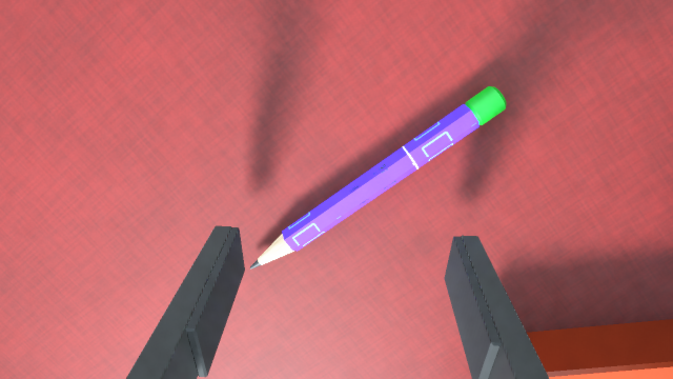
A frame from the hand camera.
[request] Compute the depth of the block at (608, 351) in camera coordinates. No need to be exact.
[reply] 13 cm.
[request] distance camera the pencil at (387, 173)
No need to be exact.
[reply] 12 cm.
[request] i need the depth for the surface at (507, 260)
No need to be exact.
[reply] 14 cm.
